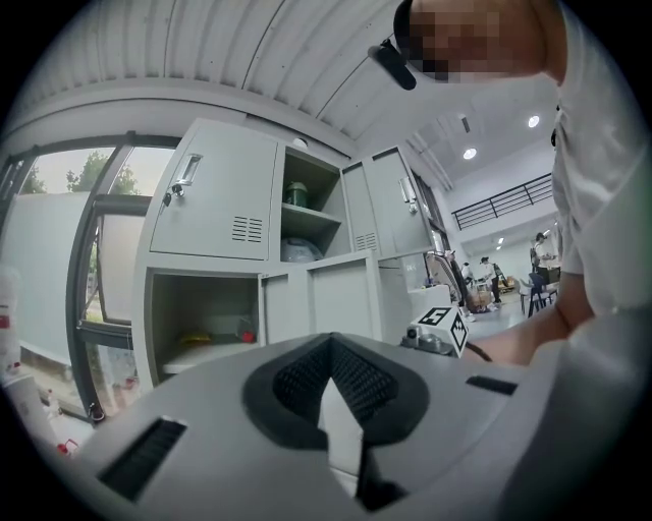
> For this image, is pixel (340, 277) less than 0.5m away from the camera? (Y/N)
Y
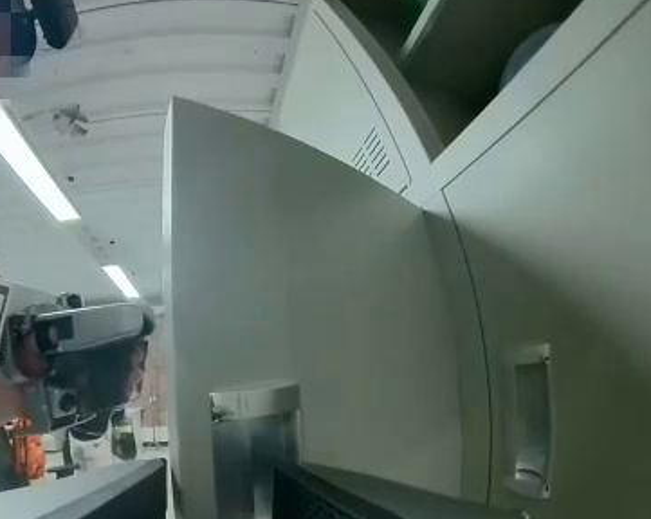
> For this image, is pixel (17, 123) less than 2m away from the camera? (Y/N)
Y
